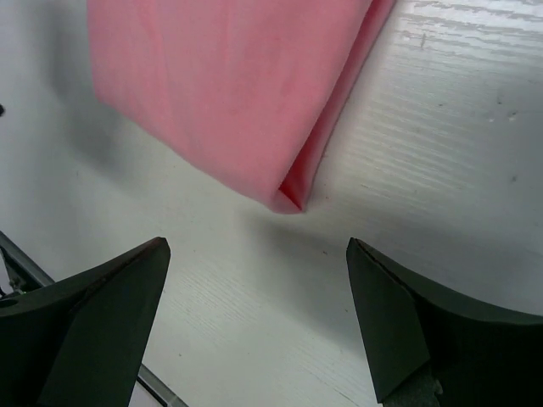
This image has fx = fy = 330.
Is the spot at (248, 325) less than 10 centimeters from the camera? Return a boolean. False
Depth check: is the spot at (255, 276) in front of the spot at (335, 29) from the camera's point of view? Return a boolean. False
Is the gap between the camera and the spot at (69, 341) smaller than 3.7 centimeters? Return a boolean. False
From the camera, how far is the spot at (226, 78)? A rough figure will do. 15 centimeters
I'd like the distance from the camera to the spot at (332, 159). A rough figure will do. 16 centimeters
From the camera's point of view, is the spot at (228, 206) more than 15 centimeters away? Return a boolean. True
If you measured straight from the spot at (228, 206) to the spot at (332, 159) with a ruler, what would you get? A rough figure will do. 8 centimeters
